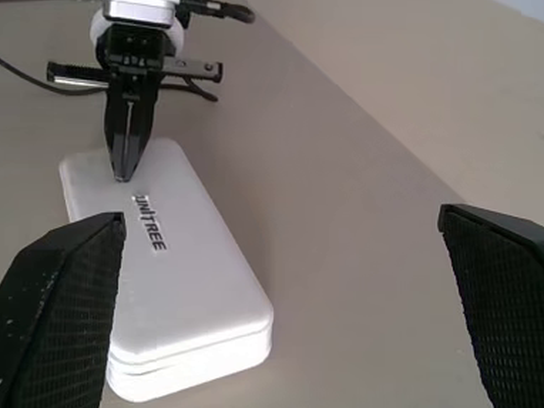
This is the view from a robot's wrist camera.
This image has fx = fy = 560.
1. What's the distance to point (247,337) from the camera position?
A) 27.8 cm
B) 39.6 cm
A
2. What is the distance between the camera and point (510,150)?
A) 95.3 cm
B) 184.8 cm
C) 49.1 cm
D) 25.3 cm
C
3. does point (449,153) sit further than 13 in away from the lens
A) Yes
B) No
A
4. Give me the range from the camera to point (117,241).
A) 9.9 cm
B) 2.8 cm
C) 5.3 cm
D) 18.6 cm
A
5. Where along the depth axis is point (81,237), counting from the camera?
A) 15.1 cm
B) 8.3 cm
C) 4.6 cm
B
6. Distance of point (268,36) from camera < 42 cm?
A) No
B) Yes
A
